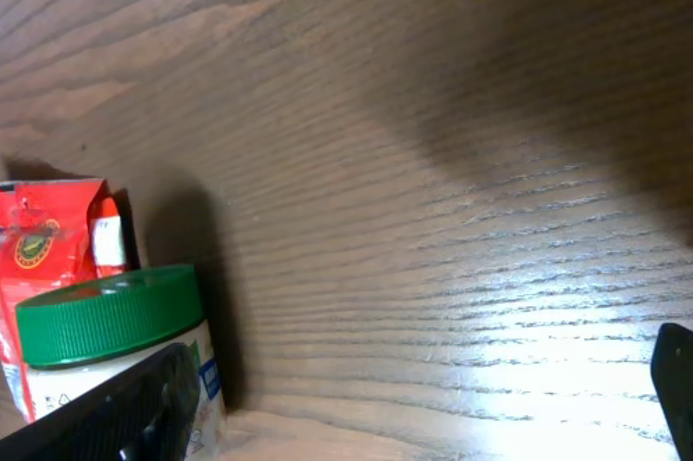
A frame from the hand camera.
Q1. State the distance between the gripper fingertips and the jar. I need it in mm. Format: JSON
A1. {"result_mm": 137}

